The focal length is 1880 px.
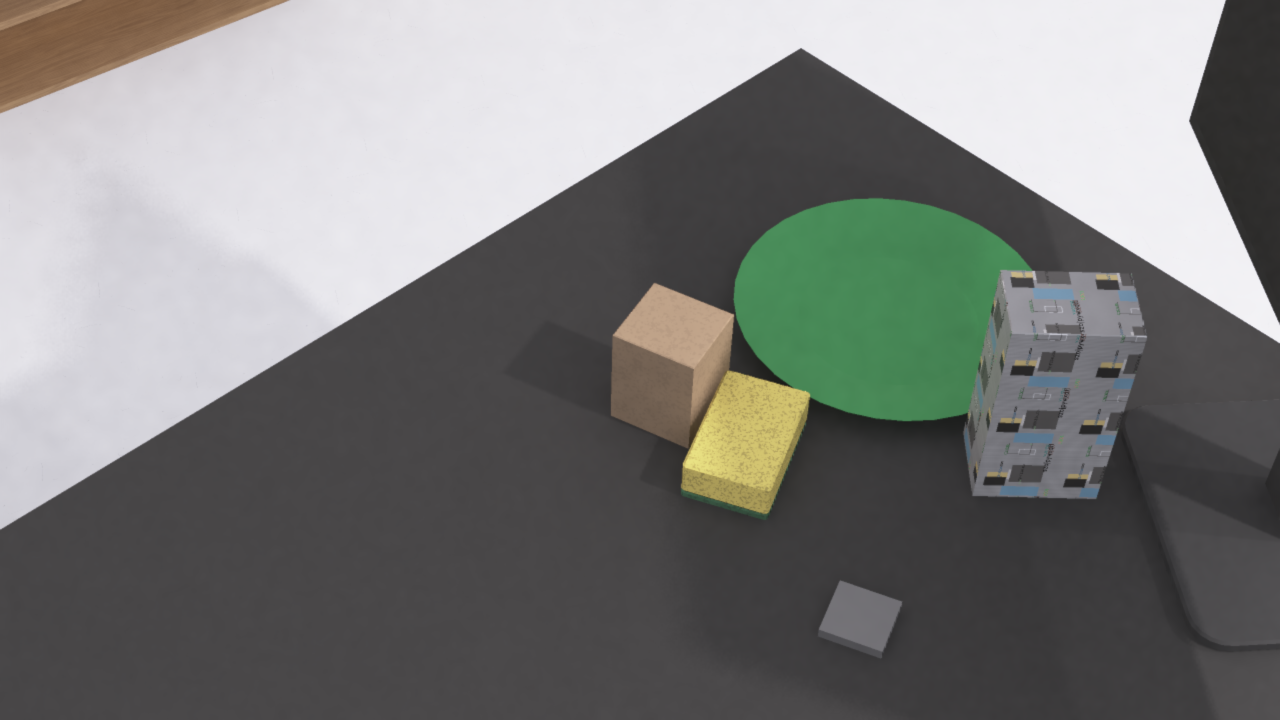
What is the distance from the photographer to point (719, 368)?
1382mm

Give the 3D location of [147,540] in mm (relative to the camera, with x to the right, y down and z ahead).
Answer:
(-346, 127, 1316)

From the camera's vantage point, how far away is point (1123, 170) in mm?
2924

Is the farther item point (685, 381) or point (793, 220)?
point (793, 220)

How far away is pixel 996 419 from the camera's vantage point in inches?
51.29

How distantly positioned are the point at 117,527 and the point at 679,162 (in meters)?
0.573

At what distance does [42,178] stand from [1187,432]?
6.499 feet

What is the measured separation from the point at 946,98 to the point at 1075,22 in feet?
1.065

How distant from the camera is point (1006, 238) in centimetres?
155.7

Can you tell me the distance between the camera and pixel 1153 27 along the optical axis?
318.4 centimetres

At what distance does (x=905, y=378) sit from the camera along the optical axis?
1438 millimetres

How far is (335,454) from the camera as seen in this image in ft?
4.512

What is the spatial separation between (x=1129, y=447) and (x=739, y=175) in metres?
0.415

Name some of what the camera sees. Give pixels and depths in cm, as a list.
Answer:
- sponge (745, 445): 134.5 cm
- tile (860, 619): 127.6 cm

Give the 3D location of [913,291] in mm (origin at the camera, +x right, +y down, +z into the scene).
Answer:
(219, -55, 1504)

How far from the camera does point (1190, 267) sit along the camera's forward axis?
2.775 m

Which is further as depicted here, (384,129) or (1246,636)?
(384,129)

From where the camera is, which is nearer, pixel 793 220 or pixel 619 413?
pixel 619 413
